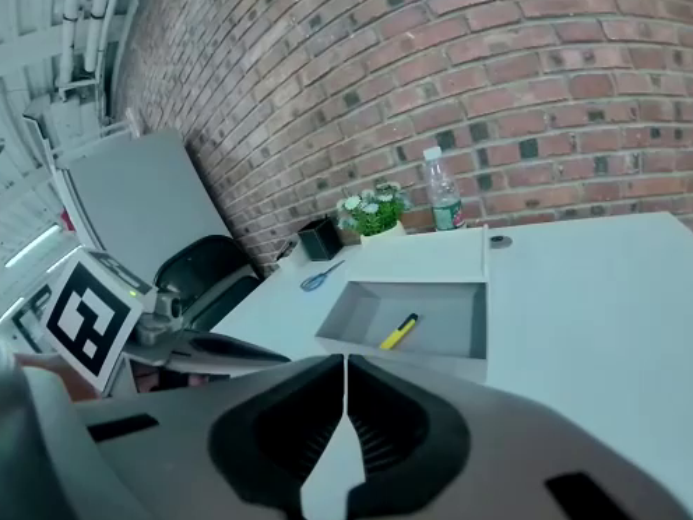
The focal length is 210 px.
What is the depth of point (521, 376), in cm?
18.4
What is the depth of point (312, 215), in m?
0.74
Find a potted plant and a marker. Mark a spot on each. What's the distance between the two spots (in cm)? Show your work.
Potted plant: pixel (370, 213), depth ~ 47.8 cm
Marker: pixel (411, 319), depth ~ 31.4 cm
Difference in the image plane ~ 20.2 cm
Depth difference = 47.8 - 31.4 = 16.4 cm
Distance = sqrt(difference in the image plane**2 + depth difference**2) = sqrt(20.2**2 + 16.4**2) = 26.0 cm
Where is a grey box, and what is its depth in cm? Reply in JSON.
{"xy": [451, 326], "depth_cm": 28.5}
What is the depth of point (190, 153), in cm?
87.5
